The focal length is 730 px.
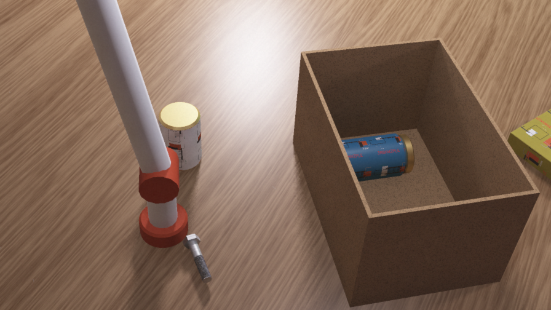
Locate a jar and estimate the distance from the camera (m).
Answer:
(380, 155), 1.303 m

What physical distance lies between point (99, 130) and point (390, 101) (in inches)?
22.17

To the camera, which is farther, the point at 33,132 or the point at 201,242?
the point at 33,132

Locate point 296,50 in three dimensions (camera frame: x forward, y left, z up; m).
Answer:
(1.631, -0.047, 0.234)

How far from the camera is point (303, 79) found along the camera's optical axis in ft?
4.17

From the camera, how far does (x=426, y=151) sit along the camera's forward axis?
1.42 meters

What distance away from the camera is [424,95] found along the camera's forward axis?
1.40m

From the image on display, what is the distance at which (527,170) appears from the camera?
1397mm

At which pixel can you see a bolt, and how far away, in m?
[197,256], 1.193 m

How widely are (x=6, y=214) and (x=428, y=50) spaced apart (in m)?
0.80

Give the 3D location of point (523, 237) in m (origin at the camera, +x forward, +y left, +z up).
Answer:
(1.280, -0.434, -0.145)

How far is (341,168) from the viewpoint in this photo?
3.634ft

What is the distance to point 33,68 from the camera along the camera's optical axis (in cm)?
154.2

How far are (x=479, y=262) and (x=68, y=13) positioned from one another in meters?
1.08

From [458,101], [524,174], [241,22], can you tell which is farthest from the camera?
[241,22]

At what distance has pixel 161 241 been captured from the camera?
3.967 feet

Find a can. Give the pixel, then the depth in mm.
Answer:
(182, 133), 1282 mm

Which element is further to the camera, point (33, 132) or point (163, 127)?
point (33, 132)

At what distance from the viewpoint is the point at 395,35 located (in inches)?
66.47

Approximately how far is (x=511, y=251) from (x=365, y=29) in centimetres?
72.2
